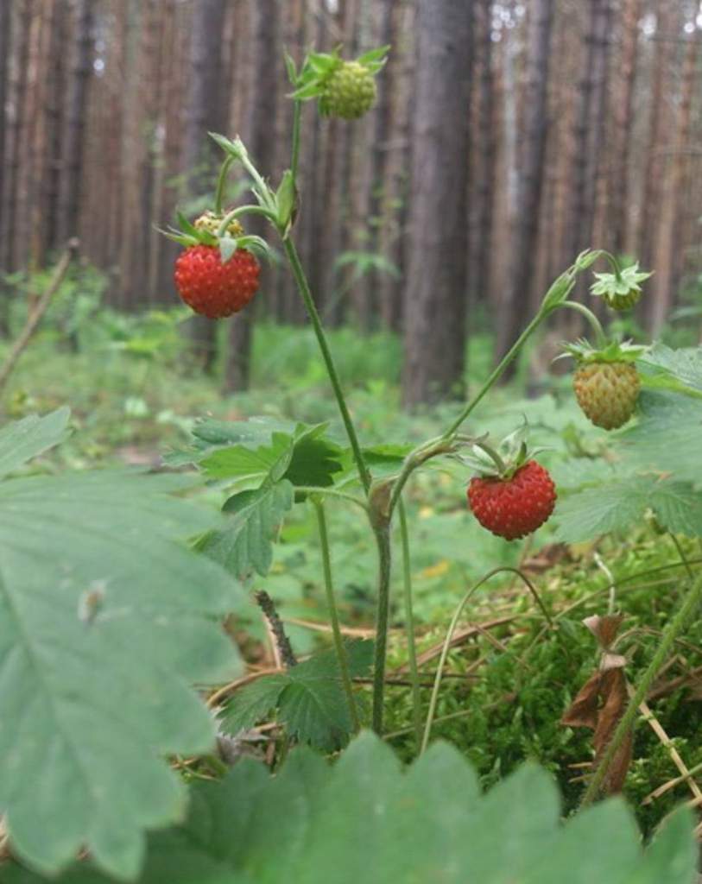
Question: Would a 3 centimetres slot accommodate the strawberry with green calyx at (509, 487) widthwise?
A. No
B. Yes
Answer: B

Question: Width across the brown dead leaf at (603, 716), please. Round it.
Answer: 1 centimetre

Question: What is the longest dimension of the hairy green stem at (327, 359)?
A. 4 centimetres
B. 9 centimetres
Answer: A

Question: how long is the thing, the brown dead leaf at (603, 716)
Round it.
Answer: 3 centimetres

